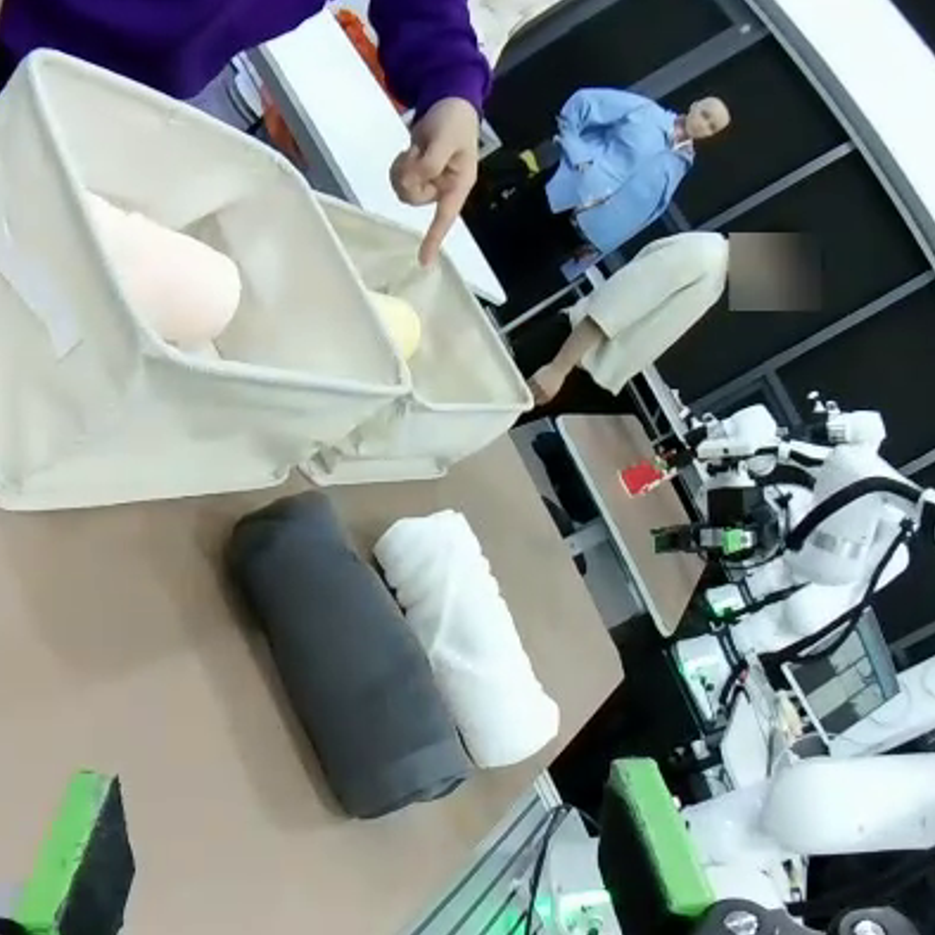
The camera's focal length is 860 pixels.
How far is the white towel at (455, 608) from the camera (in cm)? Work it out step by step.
Real span ~ 20.9 cm
Edges: (411, 519), (528, 758)
Span in the image = sqrt((528 - 411)**2 + (758 - 519)**2) = 266 px
Distance from the camera = focal length * real span / span in the image = 860 * 20.9 / 266 = 67.6 cm
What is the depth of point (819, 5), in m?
3.24
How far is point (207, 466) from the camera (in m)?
0.53
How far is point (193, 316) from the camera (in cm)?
56.6
